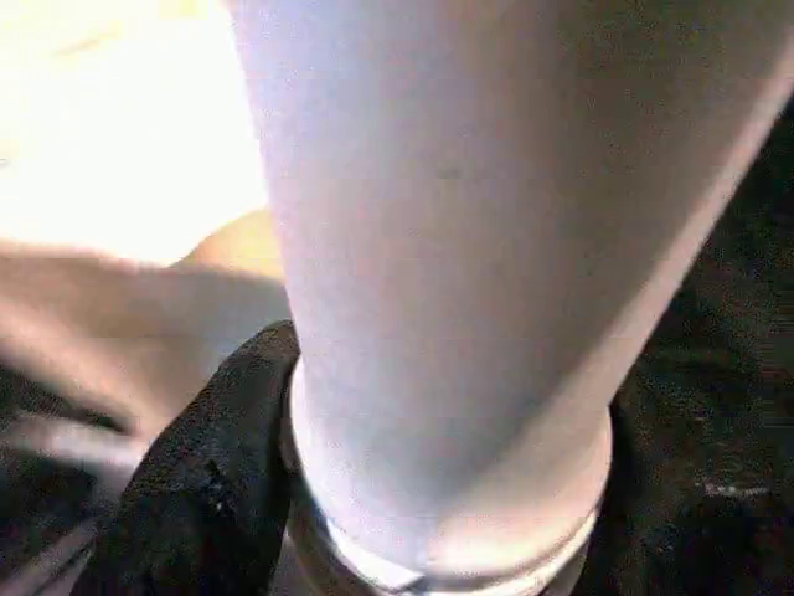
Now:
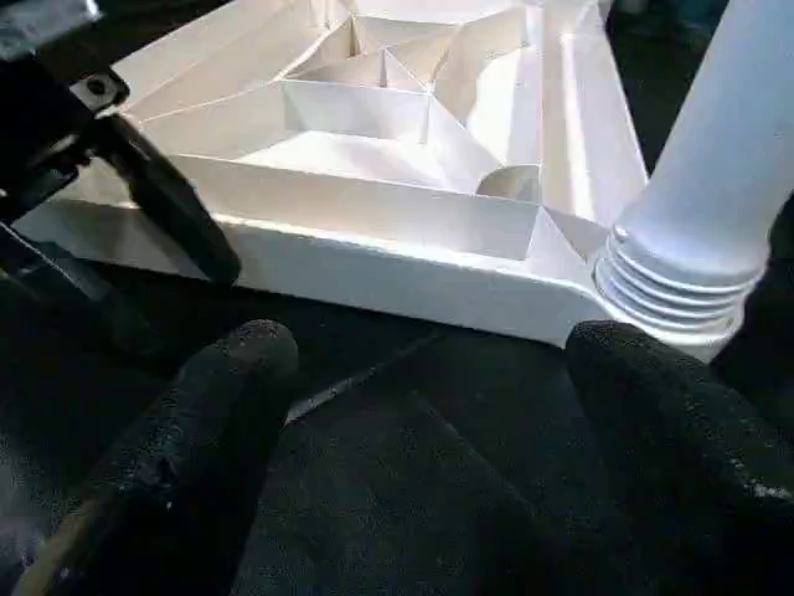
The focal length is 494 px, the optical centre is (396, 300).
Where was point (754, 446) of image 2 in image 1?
on the gripper
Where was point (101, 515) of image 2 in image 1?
on the gripper
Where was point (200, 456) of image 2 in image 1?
on the gripper
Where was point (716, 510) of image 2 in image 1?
on the gripper
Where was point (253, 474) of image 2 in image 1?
on the gripper
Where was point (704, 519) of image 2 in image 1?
on the gripper
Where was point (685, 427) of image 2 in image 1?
on the gripper
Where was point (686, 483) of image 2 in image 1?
on the gripper
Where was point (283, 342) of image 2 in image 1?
on the gripper
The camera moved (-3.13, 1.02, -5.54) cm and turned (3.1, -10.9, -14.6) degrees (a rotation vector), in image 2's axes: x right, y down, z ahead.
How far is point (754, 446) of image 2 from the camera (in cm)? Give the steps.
Match in image 1: it moves with the camera, so can't triangulate
Depth by eye ≈ 6.3 cm
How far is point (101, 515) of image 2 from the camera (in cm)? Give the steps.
Match in image 1: it moves with the camera, so can't triangulate
Depth by eye ≈ 5.4 cm
